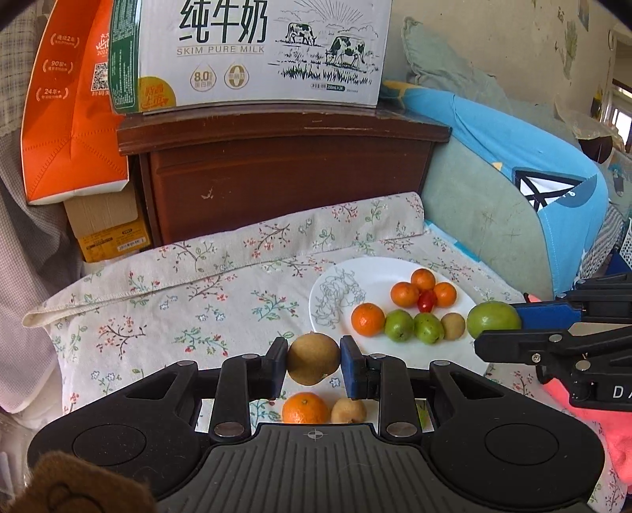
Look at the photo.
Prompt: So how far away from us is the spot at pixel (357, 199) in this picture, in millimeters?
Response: About 441 mm from the camera.

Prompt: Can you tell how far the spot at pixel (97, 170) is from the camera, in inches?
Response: Estimated at 11.5 in.

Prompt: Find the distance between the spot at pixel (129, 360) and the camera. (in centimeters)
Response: The depth is 22.3 cm.

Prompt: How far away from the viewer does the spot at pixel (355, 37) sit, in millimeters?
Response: 316 mm or so.

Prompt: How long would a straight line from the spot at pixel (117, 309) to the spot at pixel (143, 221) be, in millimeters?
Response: It comes to 211 mm.

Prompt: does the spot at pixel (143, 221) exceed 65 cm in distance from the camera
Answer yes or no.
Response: no

